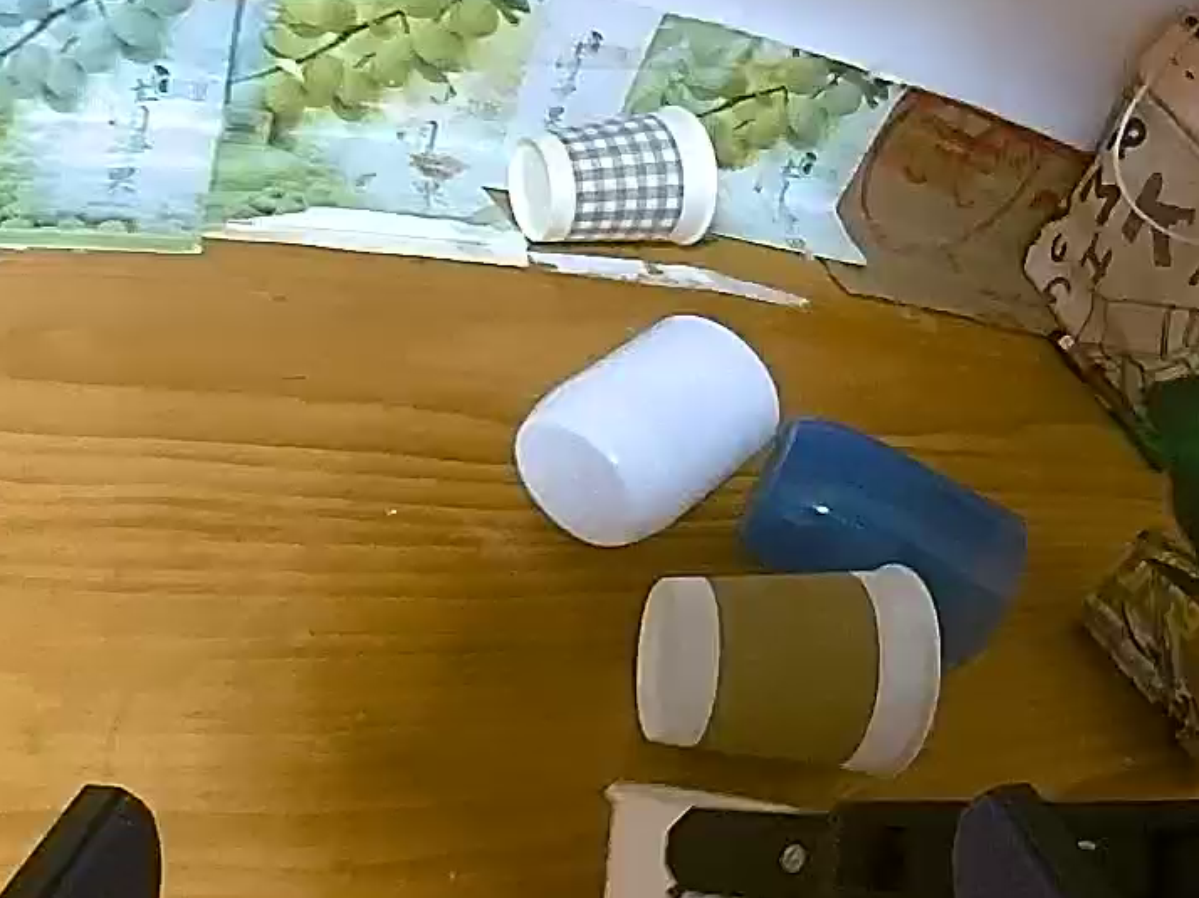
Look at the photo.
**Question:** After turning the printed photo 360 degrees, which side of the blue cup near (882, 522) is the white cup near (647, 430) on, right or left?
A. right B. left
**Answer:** B

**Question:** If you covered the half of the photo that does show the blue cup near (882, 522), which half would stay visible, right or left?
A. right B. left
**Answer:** B

